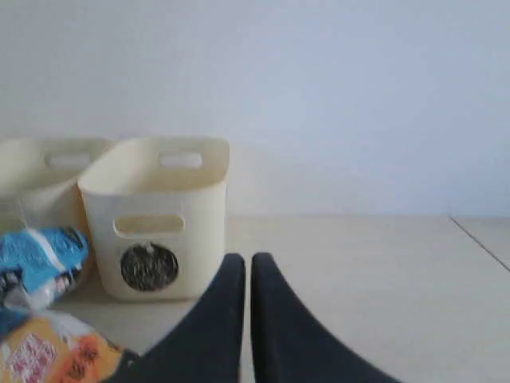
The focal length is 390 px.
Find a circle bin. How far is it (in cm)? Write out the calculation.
Position in the image: (156, 215)
Endpoints: (87, 219), (225, 219)
Apparent size = 225 - 87 = 138 px
Actual size ≈ 15.9 cm
Distance from the camera = focal length × actual size / apparent size = 390 × 15.9 / 138 = 44.9 cm
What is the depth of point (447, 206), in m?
0.701
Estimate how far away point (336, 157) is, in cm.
66.8
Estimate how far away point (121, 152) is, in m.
0.612
